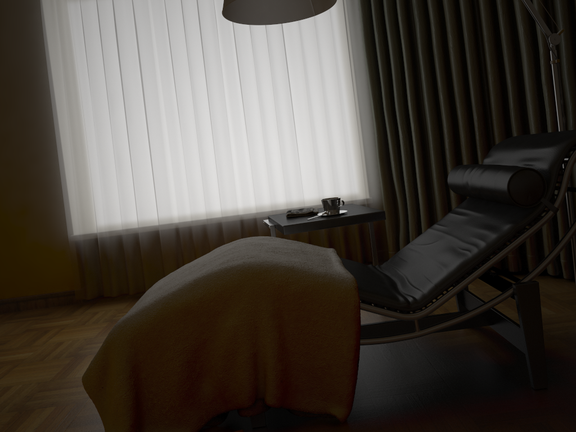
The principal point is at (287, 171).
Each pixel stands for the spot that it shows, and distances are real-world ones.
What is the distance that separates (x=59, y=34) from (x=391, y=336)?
292 centimetres

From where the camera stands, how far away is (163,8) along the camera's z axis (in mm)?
3348

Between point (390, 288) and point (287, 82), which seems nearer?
point (390, 288)

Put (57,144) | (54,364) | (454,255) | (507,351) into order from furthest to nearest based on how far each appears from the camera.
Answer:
(57,144), (54,364), (507,351), (454,255)

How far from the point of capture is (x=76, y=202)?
10.9 ft

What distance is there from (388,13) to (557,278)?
1.82 m

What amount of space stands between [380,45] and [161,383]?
2.42 m

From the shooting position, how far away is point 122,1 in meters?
3.36

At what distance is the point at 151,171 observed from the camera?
3.39 meters

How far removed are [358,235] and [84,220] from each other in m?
1.86

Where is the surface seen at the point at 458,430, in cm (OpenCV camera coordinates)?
(48, 73, 140)

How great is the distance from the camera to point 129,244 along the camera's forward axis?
3355 millimetres

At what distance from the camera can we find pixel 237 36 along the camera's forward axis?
3351mm

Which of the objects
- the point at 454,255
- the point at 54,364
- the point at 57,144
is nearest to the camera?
the point at 454,255

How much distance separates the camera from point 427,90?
9.81 feet

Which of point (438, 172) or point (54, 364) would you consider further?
point (438, 172)

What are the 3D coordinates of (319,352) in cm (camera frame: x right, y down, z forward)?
(10, 56, 154)

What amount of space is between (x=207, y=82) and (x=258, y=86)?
1.12 ft

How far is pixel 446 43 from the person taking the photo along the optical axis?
2.97 m

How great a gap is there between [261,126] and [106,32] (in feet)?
4.00

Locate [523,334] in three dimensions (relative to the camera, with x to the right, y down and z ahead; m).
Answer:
(0.74, 0.51, 1.57)

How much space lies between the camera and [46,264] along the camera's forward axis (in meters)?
3.45

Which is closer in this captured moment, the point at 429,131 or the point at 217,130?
the point at 429,131
